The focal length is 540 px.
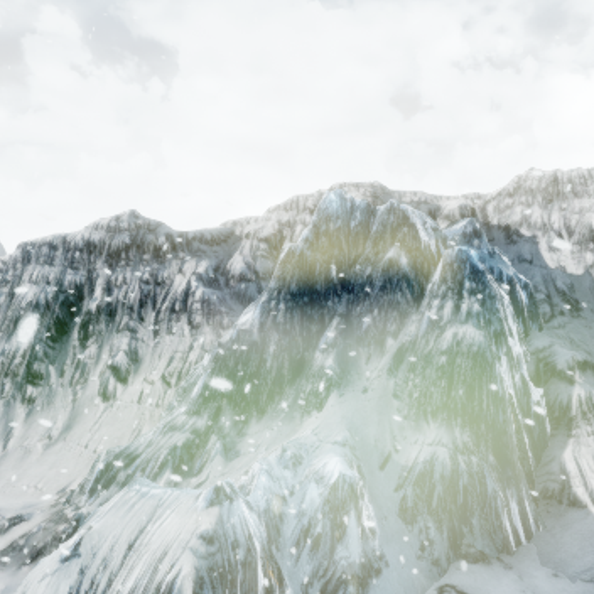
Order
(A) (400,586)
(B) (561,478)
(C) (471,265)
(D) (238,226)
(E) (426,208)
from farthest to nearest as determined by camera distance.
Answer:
1. (D) (238,226)
2. (E) (426,208)
3. (C) (471,265)
4. (B) (561,478)
5. (A) (400,586)

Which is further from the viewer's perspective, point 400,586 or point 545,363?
point 545,363

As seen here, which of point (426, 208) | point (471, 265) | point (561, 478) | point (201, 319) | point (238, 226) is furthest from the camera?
point (238, 226)

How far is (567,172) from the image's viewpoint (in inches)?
493

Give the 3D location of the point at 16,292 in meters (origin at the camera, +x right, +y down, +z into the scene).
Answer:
(-6.49, -0.10, 13.33)

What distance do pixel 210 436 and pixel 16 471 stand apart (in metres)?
4.32

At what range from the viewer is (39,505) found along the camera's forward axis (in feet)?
29.8

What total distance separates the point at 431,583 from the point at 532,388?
12.2 feet

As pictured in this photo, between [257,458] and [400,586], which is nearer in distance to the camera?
[400,586]

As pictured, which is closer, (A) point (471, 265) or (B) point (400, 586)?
(B) point (400, 586)

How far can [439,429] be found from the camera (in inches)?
296

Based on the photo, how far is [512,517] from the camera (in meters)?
6.65

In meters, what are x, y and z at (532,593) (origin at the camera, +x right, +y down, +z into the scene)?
(2.50, 3.13, 5.54)

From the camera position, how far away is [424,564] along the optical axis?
5.92 m

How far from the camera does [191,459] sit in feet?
26.7

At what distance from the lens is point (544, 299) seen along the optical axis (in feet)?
33.7

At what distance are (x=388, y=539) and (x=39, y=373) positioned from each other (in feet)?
29.2

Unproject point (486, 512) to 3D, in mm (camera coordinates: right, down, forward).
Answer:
(2382, 2682, 6569)

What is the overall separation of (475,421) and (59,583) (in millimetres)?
5321

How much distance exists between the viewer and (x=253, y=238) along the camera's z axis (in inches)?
582

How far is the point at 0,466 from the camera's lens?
1050 centimetres

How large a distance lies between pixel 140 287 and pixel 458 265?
756 cm

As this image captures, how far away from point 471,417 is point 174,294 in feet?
26.0
